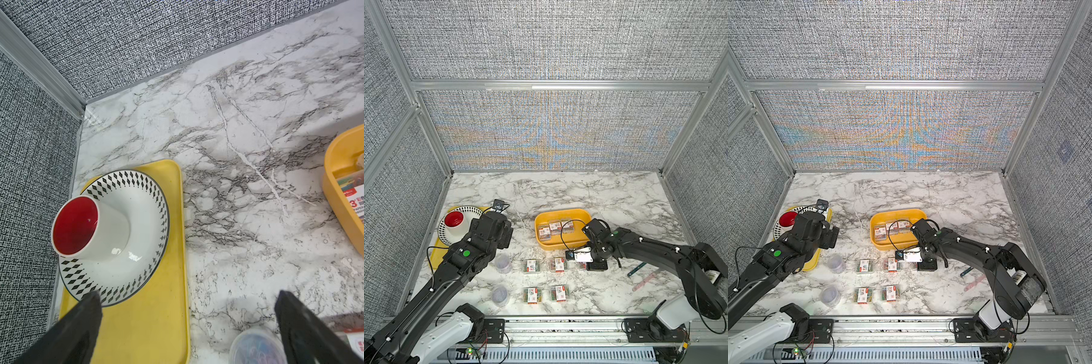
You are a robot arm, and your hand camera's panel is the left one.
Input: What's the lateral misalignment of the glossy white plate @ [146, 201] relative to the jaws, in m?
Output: Roughly 0.065 metres left.
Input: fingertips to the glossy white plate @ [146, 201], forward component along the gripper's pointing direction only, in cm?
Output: The glossy white plate @ [146, 201] is 23.4 centimetres ahead.
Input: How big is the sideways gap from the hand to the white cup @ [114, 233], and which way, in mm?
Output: Maybe 104 millimetres left.
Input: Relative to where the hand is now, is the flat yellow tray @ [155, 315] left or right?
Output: Going by the photo, left.
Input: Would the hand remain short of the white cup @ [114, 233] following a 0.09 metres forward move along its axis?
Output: Yes.
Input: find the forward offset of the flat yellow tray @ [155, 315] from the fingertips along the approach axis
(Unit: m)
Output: About 0.116 metres along the axis.
